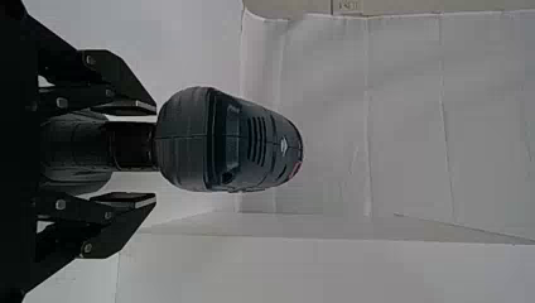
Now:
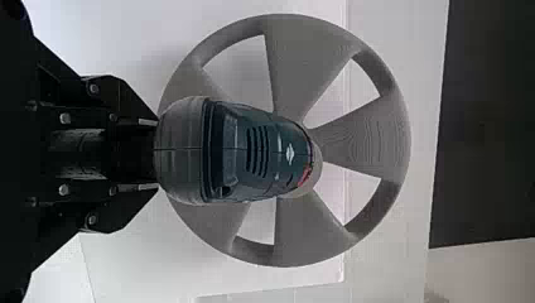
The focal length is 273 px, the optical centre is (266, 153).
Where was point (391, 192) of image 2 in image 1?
out of view
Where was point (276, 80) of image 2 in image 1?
out of view
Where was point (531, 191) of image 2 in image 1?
out of view
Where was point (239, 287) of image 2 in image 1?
out of view
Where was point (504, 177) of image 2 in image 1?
out of view
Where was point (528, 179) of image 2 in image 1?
out of view
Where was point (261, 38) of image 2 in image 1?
out of view
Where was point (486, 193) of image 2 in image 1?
out of view
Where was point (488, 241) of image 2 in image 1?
out of view
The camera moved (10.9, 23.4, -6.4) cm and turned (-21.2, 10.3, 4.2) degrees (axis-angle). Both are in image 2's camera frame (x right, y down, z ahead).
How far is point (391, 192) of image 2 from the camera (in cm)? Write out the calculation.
Match in image 1: out of view, so can't triangulate
Depth ~ 31.5 cm
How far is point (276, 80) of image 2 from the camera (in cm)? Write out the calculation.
Match in image 1: out of view, so can't triangulate
Depth ~ 28.9 cm
